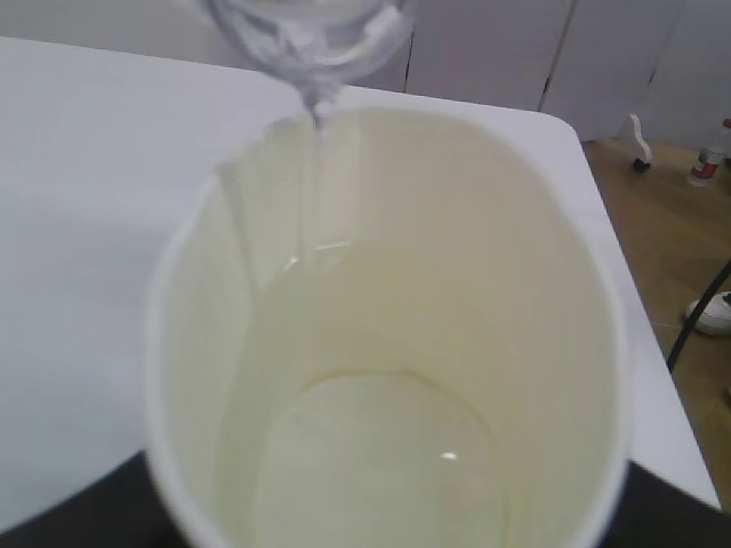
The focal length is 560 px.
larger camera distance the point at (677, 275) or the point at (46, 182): The point at (677, 275).
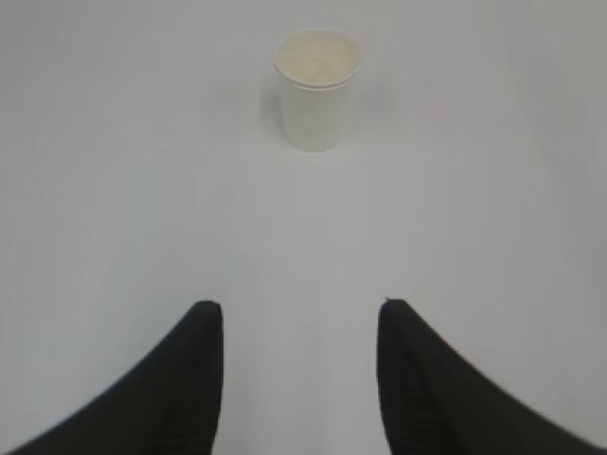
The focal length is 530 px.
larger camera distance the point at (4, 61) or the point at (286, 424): The point at (4, 61).
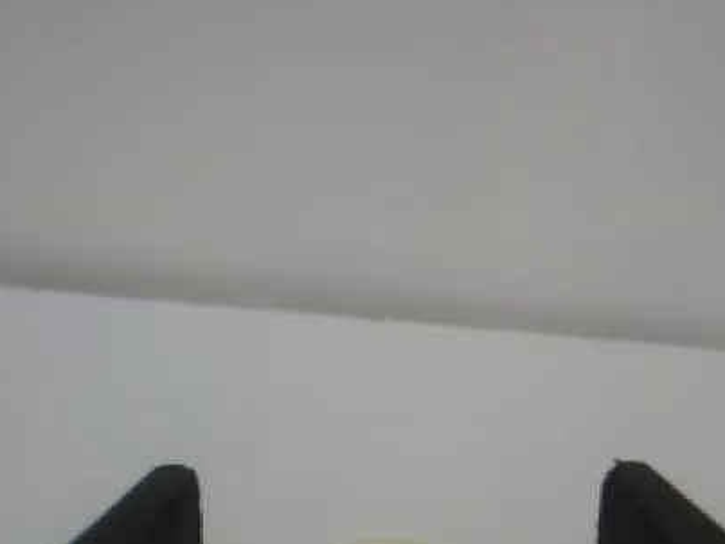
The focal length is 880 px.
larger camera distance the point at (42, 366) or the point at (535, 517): The point at (42, 366).
